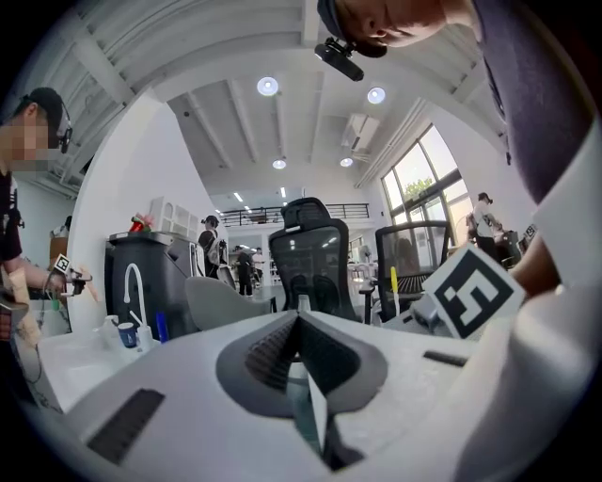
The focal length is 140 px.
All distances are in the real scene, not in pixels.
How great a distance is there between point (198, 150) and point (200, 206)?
3948mm

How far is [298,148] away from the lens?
17.443ft

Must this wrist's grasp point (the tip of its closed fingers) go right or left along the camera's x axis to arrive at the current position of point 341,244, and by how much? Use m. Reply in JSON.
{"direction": "right", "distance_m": 0.185}

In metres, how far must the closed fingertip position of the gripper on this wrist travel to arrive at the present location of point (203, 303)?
0.63

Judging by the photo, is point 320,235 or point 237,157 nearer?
point 320,235

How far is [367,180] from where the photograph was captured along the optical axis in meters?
5.80

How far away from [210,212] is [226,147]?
360.2 cm

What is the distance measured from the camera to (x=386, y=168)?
4.82 m

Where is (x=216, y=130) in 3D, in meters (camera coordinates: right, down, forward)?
(-3.012, -4.014, 3.933)

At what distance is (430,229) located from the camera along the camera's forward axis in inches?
25.03

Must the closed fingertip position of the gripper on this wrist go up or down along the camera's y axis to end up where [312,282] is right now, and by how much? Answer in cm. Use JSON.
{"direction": "down", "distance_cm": 17.5}

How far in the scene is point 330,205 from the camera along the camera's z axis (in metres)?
6.22

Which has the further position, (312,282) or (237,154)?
(237,154)

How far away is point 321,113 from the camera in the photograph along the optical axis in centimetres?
378.0

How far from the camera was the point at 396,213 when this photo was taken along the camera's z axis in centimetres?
492.7

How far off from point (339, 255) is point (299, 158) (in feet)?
21.30

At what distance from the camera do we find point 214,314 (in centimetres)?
52.3

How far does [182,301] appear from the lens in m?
0.69

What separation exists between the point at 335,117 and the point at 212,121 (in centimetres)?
426.3

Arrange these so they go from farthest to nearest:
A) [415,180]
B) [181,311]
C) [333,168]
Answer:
[333,168]
[415,180]
[181,311]

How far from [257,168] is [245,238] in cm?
315.9

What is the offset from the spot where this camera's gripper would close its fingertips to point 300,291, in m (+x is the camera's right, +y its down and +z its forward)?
(-0.004, 0.217, 0.617)

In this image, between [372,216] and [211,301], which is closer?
[211,301]

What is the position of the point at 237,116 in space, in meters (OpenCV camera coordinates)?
(-2.095, -4.198, 3.626)

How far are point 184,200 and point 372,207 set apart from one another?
6.71 meters

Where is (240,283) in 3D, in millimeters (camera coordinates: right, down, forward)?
(-1690, 1232, 3765)

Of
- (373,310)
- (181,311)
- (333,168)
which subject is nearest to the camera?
(181,311)
